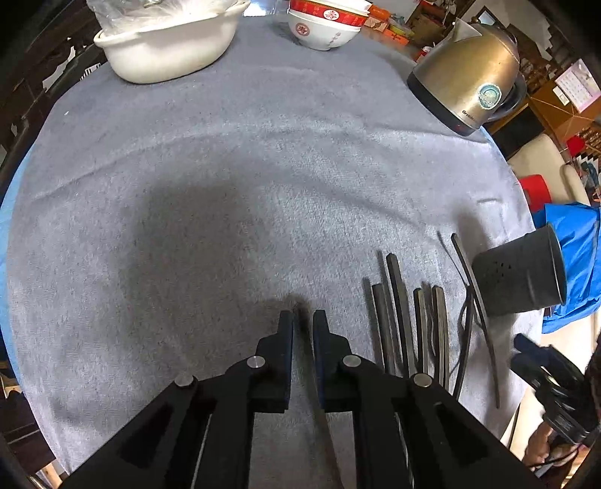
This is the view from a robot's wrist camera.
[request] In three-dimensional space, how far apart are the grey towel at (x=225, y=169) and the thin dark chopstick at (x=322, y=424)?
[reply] 0.168 m
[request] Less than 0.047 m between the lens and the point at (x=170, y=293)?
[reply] no
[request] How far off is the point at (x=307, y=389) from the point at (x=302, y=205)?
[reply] 0.110 m
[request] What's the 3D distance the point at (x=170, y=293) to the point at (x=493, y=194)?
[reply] 0.386 m
